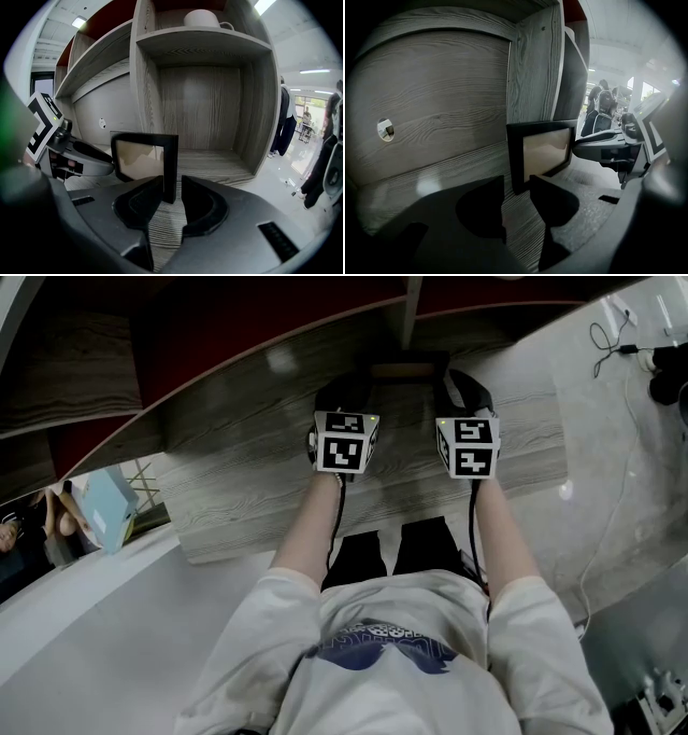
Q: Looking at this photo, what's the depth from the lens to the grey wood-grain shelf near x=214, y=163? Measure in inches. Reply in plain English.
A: The grey wood-grain shelf near x=214, y=163 lies at roughly 8 inches from the camera.
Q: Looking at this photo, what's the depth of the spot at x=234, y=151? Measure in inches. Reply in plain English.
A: The spot at x=234, y=151 lies at roughly 9 inches from the camera.
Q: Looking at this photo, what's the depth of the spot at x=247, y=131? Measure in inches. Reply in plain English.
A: The spot at x=247, y=131 lies at roughly 7 inches from the camera.
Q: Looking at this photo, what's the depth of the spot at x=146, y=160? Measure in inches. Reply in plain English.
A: The spot at x=146, y=160 lies at roughly 5 inches from the camera.
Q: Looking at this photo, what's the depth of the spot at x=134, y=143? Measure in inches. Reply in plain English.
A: The spot at x=134, y=143 lies at roughly 5 inches from the camera.
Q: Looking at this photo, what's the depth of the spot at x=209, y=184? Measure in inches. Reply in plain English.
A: The spot at x=209, y=184 lies at roughly 3 inches from the camera.
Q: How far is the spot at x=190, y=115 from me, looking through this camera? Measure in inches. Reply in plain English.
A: In camera coordinates, the spot at x=190, y=115 has a depth of 9 inches.
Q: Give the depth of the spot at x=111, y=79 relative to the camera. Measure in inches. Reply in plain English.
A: The spot at x=111, y=79 has a depth from the camera of 9 inches.
